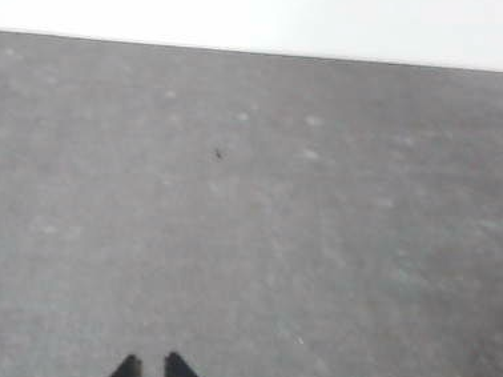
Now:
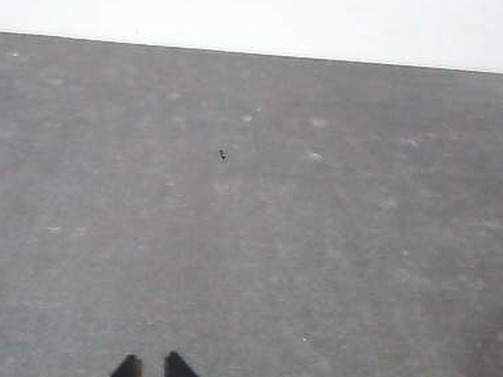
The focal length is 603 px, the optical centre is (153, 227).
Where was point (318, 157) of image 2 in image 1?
[315, 157]
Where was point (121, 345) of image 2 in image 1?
[117, 347]
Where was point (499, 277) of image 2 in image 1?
[496, 277]
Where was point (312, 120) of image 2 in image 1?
[308, 119]
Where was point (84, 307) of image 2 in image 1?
[80, 308]
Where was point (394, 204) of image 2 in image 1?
[391, 204]
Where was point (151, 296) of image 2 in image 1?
[147, 297]
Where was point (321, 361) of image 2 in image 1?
[318, 363]
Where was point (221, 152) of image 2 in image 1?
[217, 151]
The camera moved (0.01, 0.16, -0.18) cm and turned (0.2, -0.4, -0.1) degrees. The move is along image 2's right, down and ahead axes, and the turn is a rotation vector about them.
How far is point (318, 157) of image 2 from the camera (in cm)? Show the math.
Match in image 1: (315, 157)
Lens distortion: small
Corrected for the turn = (315, 157) rotated by (-0.2, 0.4, 0.1) degrees = (320, 159)
Disparity in x = 320 - 318 = 2 px, too small to triangulate
Depth: about 48.9 cm
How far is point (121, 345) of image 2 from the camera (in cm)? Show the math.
Match in image 1: (117, 347)
Lens distortion: small
Corrected for the turn = (117, 347) rotated by (-0.2, 0.4, 0.1) degrees = (121, 349)
Disparity in y = 349 - 345 = 4 px, too small to triangulate
Depth: about 29.5 cm
